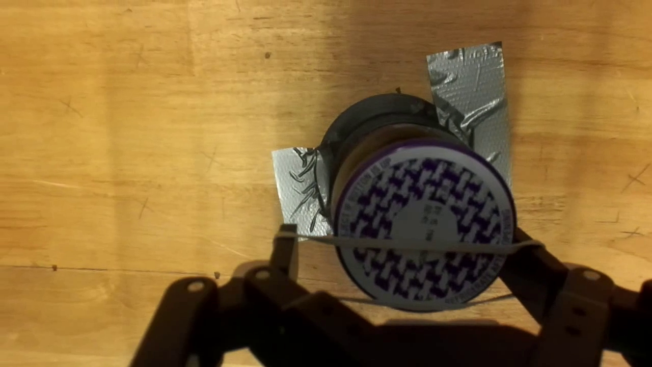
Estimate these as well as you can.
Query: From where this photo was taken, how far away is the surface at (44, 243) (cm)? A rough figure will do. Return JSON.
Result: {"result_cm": 29}
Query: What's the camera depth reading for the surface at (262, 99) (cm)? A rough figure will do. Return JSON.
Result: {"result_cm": 26}
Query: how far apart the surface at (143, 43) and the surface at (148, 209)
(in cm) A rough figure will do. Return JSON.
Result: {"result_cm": 12}
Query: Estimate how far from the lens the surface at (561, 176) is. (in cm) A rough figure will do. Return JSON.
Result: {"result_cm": 25}
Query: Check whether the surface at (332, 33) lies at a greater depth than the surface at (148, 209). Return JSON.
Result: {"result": false}
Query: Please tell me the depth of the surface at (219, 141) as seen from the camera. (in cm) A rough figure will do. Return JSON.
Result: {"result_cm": 27}
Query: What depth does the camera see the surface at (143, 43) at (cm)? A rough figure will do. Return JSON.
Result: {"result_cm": 26}
